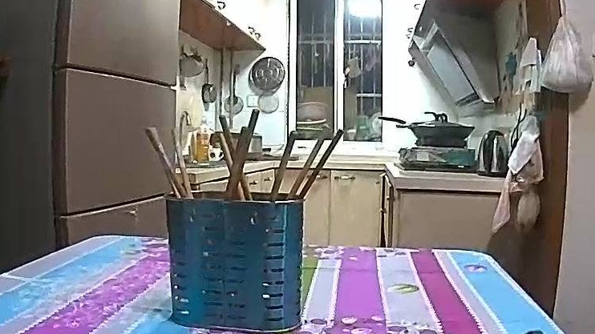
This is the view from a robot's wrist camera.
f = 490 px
check: width of the blue slotted utensil holder near <235, 253> < 34 centimetres? (yes/no)
Answer:
yes
Find the depth of the blue slotted utensil holder near <235, 253>.
Answer:
about 49.6 centimetres
